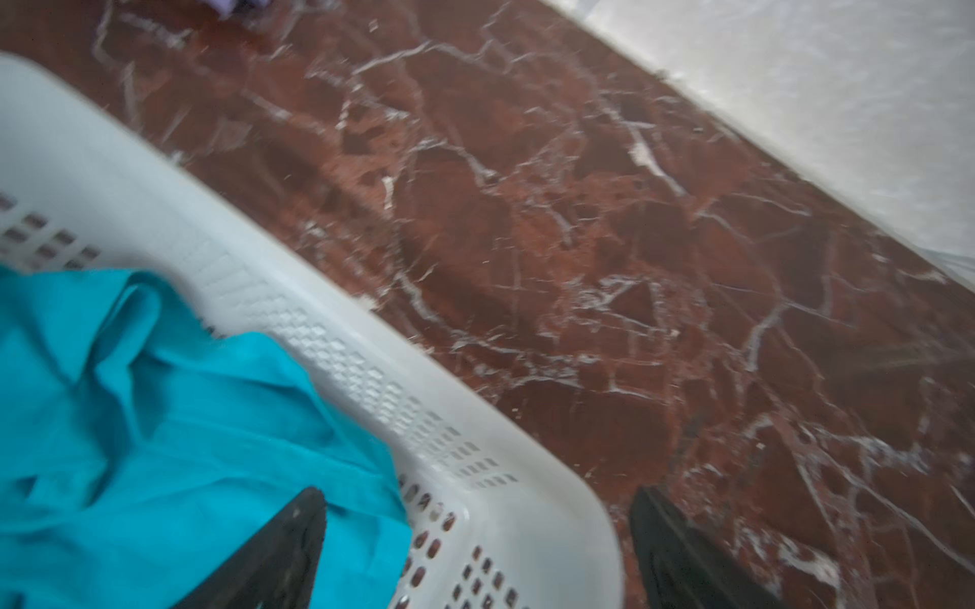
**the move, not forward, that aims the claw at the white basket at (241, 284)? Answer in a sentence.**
To point right at the white basket, I need to shift 0.118 m left and 0.018 m up.

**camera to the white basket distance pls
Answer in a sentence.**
The camera is separated from the white basket by 0.175 m.

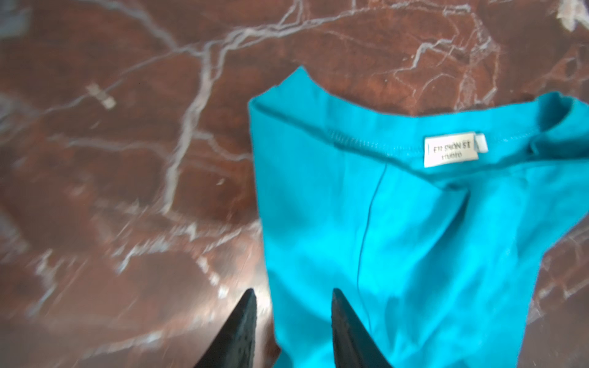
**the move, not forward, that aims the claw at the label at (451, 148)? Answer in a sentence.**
To point right at the label at (451, 148), I need to shift 0.104 m right and 0.047 m up.

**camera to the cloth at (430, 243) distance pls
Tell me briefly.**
The camera is separated from the cloth by 0.131 m.

